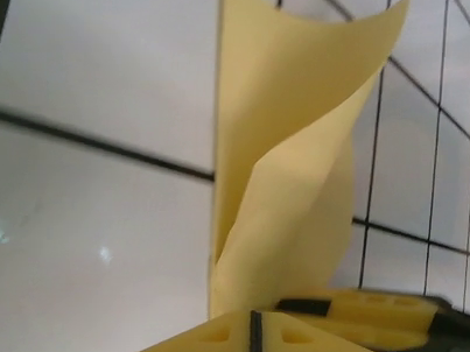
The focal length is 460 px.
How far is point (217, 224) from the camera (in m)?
0.161
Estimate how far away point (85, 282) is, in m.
0.123
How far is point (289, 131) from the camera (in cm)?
18.5
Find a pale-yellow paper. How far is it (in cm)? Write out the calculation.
Location: (296, 77)
Opposite edges: (288, 293), (312, 21)
Apparent size = √((312 - 288)² + (293 - 21)²) = 273 px
Real size ≈ 11.6 cm
Distance = focal length · real size / apparent size = 460 · 11.6 / 273 = 19.5 cm
